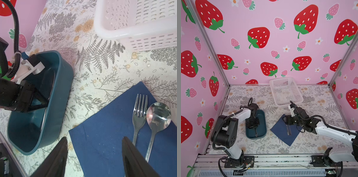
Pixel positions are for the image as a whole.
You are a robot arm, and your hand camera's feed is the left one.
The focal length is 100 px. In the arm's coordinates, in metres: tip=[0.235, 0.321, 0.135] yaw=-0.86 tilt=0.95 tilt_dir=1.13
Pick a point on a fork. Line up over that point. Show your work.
Fork: pixel (139, 118)
Going straight down, the gripper lands at: (123, 134)
Gap right in the picture ~ 0.032 m
Gap up in the picture ~ 0.027 m
Picture right, in the arm's axes = (cos(yaw), sin(yaw)) = (cos(-0.86), sin(-0.86)) = (0.652, -0.758)
Picture up, in the arm's axes = (-sin(yaw), cos(yaw)) = (0.758, 0.652)
Move = gap right * picture right + gap up * picture up = 0.032 * (0.652, -0.758) + 0.027 * (0.758, 0.652) = (0.041, -0.007) m
New position = tip + move = (0.235, 0.321) + (0.041, -0.007) = (0.276, 0.314) m
Length of the move = sqrt(0.041**2 + (-0.007)**2) = 0.042 m
Lined up before moving (within 0.02 m)? 0.042 >= 0.02, so no
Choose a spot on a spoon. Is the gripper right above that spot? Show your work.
Spoon: pixel (159, 114)
Going straight down, the gripper lands at: (123, 134)
Gap right in the picture ~ 0.064 m
Gap up in the picture ~ 0.030 m
Picture right, in the arm's axes = (cos(yaw), sin(yaw)) = (cos(-0.86), sin(-0.86)) = (0.652, -0.758)
Picture up, in the arm's axes = (-sin(yaw), cos(yaw)) = (0.758, 0.652)
Move = gap right * picture right + gap up * picture up = 0.064 * (0.652, -0.758) + 0.030 * (0.758, 0.652) = (0.064, -0.029) m
New position = tip + move = (0.235, 0.321) + (0.064, -0.029) = (0.299, 0.292) m
Length of the move = sqrt(0.064**2 + (-0.029)**2) = 0.070 m
Lined up (within 0.02 m)? 0.070 >= 0.02, so no
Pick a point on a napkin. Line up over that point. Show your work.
Napkin: pixel (100, 138)
Going straight down, the gripper lands at: (123, 134)
Gap right in the picture ~ -0.050 m
Gap up in the picture ~ -0.007 m
Picture right, in the arm's axes = (cos(yaw), sin(yaw)) = (cos(-0.86), sin(-0.86)) = (0.652, -0.758)
Picture up, in the arm's axes = (-sin(yaw), cos(yaw)) = (0.758, 0.652)
Move = gap right * picture right + gap up * picture up = -0.050 * (0.652, -0.758) + (-0.007) * (0.758, 0.652) = (-0.038, 0.033) m
New position = tip + move = (0.235, 0.321) + (-0.038, 0.033) = (0.197, 0.354) m
Length of the move = sqrt((-0.038)**2 + 0.033**2) = 0.050 m
Lined up before moving (within 0.02 m)? 0.050 >= 0.02, so no
